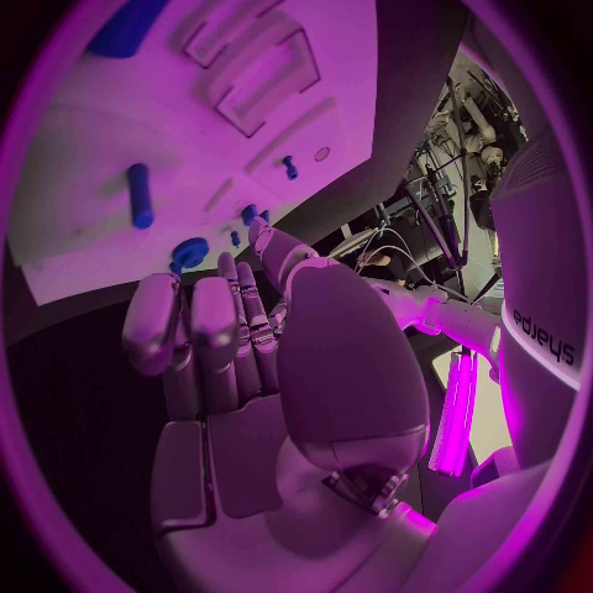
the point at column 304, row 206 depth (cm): 32.9
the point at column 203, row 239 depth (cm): 23.5
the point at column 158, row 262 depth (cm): 21.0
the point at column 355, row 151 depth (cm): 20.7
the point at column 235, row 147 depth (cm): 12.7
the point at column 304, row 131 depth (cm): 13.6
